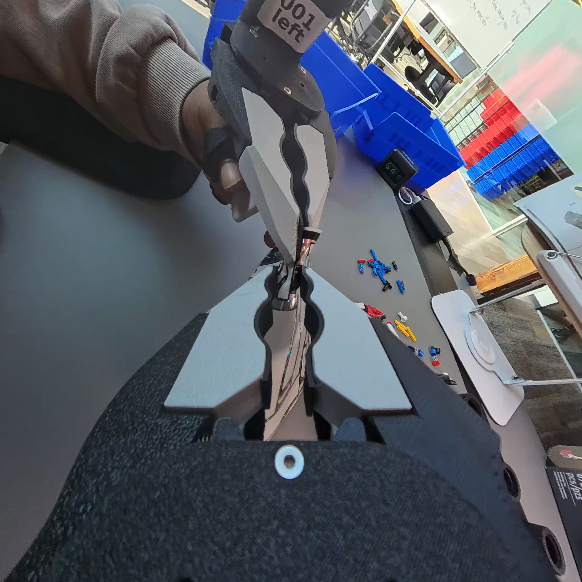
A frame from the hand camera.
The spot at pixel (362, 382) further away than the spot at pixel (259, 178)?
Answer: No
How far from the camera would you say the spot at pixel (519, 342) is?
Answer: About 2307 millimeters
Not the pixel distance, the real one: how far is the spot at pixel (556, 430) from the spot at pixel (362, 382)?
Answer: About 3011 millimeters
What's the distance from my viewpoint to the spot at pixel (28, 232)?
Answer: About 190 millimeters
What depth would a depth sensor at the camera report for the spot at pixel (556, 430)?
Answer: About 1943 millimeters
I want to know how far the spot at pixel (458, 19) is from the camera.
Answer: About 2049 millimeters
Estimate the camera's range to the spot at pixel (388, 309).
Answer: About 375 millimeters
